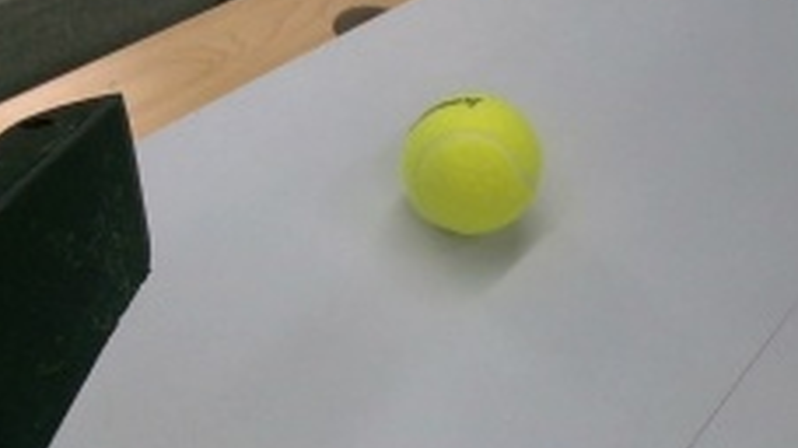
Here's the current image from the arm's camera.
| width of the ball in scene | 0.064 m |
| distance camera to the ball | 0.333 m |
